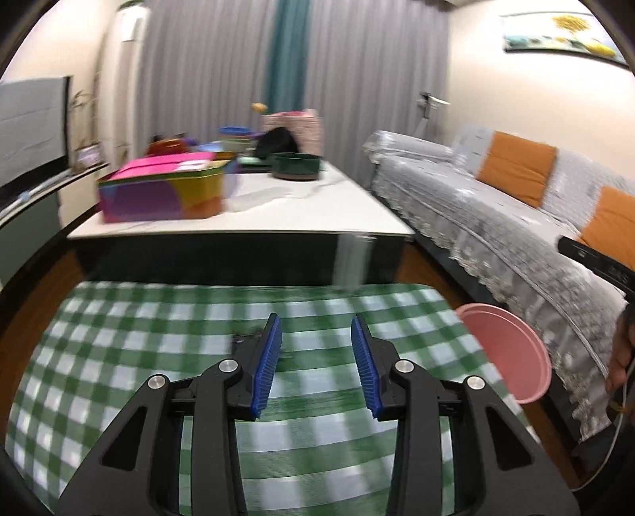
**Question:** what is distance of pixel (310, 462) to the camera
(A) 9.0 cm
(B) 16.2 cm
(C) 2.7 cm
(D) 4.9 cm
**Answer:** B

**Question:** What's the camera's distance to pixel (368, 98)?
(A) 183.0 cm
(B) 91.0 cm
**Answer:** A

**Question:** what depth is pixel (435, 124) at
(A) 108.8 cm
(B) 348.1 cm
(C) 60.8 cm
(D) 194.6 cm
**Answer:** D

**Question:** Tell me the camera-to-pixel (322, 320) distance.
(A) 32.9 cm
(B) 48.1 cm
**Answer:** A

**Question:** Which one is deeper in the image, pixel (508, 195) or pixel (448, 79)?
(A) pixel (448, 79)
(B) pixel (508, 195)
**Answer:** A

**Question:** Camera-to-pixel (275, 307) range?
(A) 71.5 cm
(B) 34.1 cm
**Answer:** B

